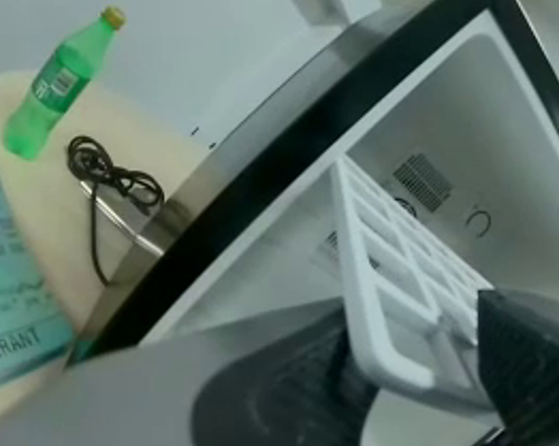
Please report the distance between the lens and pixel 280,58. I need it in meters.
1.381 m
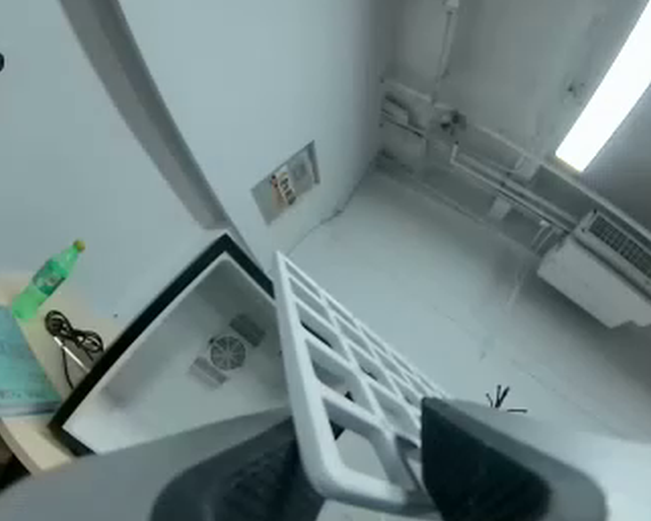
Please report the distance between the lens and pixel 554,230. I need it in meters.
1.767 m
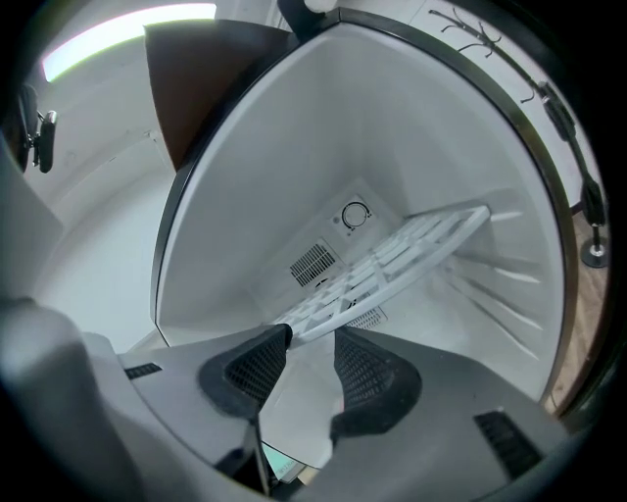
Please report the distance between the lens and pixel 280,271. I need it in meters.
0.284 m
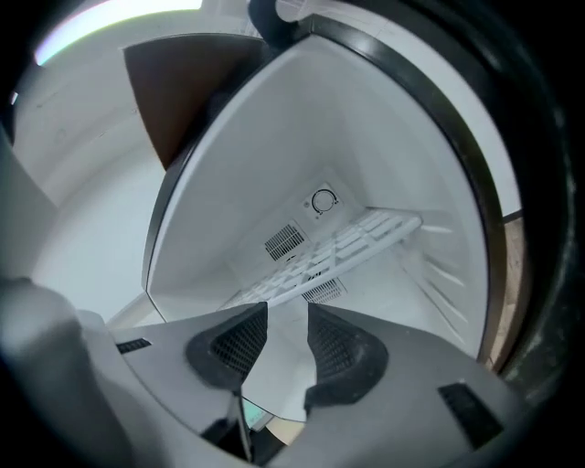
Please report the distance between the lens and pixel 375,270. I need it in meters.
0.243 m
